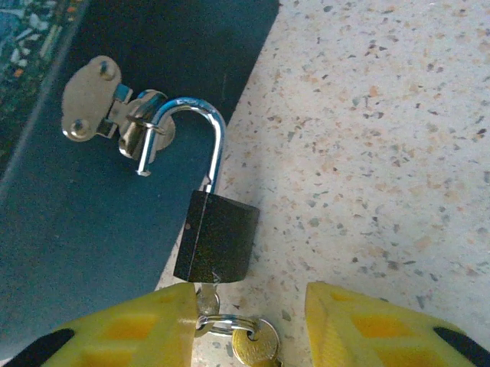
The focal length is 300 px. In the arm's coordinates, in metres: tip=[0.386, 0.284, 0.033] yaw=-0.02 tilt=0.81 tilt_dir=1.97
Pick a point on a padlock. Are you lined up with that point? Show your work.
Padlock: pixel (215, 251)
Where the gripper would land if it went straight down: (272, 292)
Offset right in the picture ≈ -0.011 m
Offset up in the picture ≈ 0.015 m
Picture right, in the arm's axes = (cos(yaw), sin(yaw)) = (cos(-0.02), sin(-0.02)) = (1.000, -0.020)
Picture up, in the arm's axes = (-sin(yaw), cos(yaw)) = (0.020, 1.000)
Move = offset right · picture right + offset up · picture up = -0.011 · (1.000, -0.020) + 0.015 · (0.020, 1.000) = (-0.011, 0.015) m
Target = tip + move = (0.386, 0.284) + (-0.011, 0.015) = (0.375, 0.299) m
Length of the move = √((-0.011)² + 0.015²) = 0.019 m
Lined up (within 0.02 m)? 0.019 < 0.02, so yes
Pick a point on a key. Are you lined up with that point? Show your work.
Key: pixel (256, 349)
Where the gripper would land if it went straight down: (272, 292)
Offset right in the picture ≈ -0.007 m
Offset up in the picture ≈ -0.020 m
Picture right, in the arm's axes = (cos(yaw), sin(yaw)) = (cos(-0.02), sin(-0.02)) = (1.000, -0.020)
Picture up, in the arm's axes = (-sin(yaw), cos(yaw)) = (0.020, 1.000)
Move = offset right · picture right + offset up · picture up = -0.007 · (1.000, -0.020) + (-0.020) · (0.020, 1.000) = (-0.007, -0.020) m
Target = tip + move = (0.386, 0.284) + (-0.007, -0.020) = (0.379, 0.264) m
Length of the move = √((-0.007)² + (-0.020)²) = 0.021 m
Lined up (within 0.02 m)? 0.021 ≥ 0.02, so no
